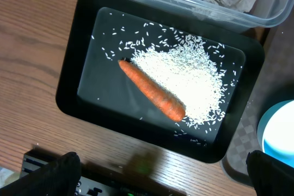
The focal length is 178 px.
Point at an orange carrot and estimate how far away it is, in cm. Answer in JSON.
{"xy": [150, 97], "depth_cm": 27.1}
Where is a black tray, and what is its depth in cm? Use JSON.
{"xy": [104, 65], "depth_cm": 29.3}
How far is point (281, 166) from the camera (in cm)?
7.4
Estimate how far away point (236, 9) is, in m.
0.23
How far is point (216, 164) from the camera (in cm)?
30.0
